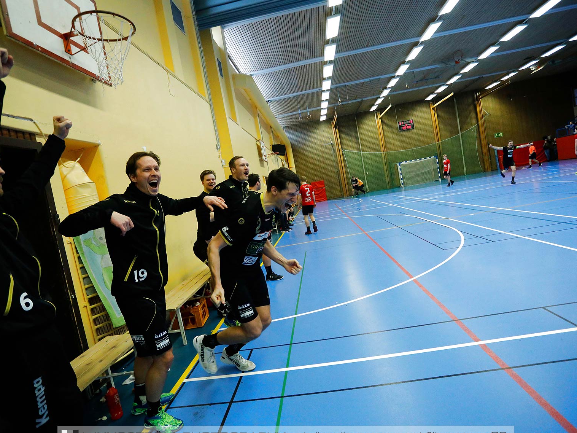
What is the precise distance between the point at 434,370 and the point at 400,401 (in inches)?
19.1

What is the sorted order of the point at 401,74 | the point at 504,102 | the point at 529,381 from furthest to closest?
1. the point at 504,102
2. the point at 401,74
3. the point at 529,381

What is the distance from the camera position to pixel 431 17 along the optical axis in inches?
520

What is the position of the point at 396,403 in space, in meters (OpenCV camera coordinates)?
(0.78, 1.35, 2.37)

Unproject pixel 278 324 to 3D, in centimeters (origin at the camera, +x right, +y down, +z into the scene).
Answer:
(-13, 139, 420)

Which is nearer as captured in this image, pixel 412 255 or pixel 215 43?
pixel 412 255

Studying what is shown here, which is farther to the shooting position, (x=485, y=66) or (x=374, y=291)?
(x=485, y=66)

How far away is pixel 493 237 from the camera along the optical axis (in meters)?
6.34

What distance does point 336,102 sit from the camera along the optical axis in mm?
23519

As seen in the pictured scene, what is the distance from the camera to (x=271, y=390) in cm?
280

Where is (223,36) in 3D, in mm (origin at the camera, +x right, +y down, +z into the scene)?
(-2375, -6618, 11939)

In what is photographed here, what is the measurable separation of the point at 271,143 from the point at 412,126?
42.4ft

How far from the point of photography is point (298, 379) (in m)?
2.88

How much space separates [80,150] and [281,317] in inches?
133

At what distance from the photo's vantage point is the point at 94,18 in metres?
4.31

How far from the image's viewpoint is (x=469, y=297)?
3.91m

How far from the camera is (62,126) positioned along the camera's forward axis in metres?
1.78

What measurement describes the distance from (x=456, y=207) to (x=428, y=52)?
10.3 metres

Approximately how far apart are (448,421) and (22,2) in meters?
5.13

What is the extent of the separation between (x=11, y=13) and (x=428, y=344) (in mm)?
4979

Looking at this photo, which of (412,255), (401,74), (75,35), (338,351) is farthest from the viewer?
(401,74)

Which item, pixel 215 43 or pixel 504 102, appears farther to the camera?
pixel 504 102

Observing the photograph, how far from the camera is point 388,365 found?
9.31 ft
